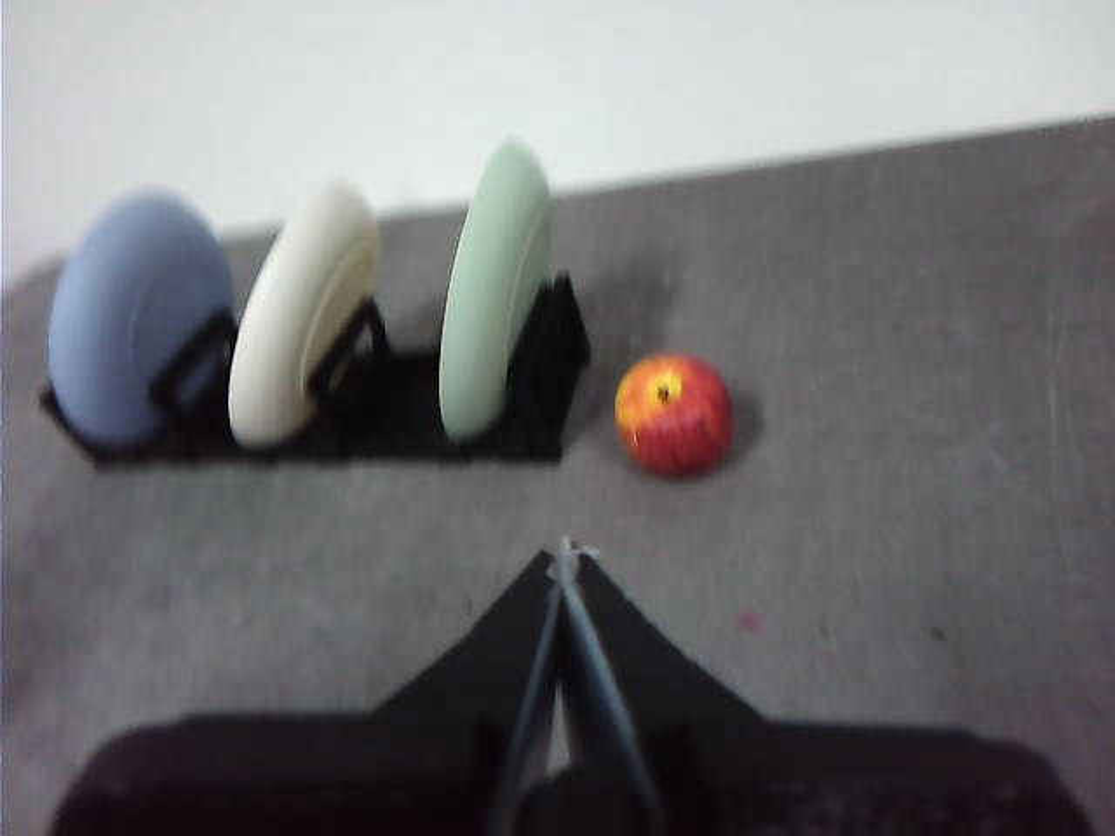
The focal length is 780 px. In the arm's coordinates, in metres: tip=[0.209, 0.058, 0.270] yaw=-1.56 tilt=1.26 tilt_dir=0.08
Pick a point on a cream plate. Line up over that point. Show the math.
Cream plate: at (302, 312)
Spot straight below the gripper: below the image
Offset right in the image ≈ -0.192 m
Offset up in the image ≈ 0.326 m
Image right, in the arm's axes = (cos(yaw), sin(yaw)) = (cos(-1.56), sin(-1.56)) = (0.011, -1.000)
Image up, in the arm's axes = (-sin(yaw), cos(yaw)) = (1.000, 0.011)
Move = offset right · image right + offset up · image up = -0.192 · (0.011, -1.000) + 0.326 · (1.000, 0.011) = (0.324, 0.196) m
Goal = tip + move = (0.209, 0.058) + (0.324, 0.196) = (0.533, 0.254) m
Distance to move = √(0.324² + 0.196²) = 0.379 m
Lined up before the move (within 0.02 m)? 0.379 ≥ 0.02, so no
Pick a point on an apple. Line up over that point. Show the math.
Apple: at (671, 411)
Spot straight below the gripper: below the image
Offset right in the image ≈ 0.021 m
Offset up in the image ≈ 0.264 m
Image right, in the arm's axes = (cos(yaw), sin(yaw)) = (cos(-1.56), sin(-1.56)) = (0.011, -1.000)
Image up, in the arm's axes = (-sin(yaw), cos(yaw)) = (1.000, 0.011)
Move = offset right · image right + offset up · image up = 0.021 · (0.011, -1.000) + 0.264 · (1.000, 0.011) = (0.264, -0.018) m
Goal = tip + move = (0.209, 0.058) + (0.264, -0.018) = (0.473, 0.040) m
Distance to move = √(0.264² + (-0.018)²) = 0.265 m
Lined up before the move (within 0.02 m)? 0.265 ≥ 0.02, so no
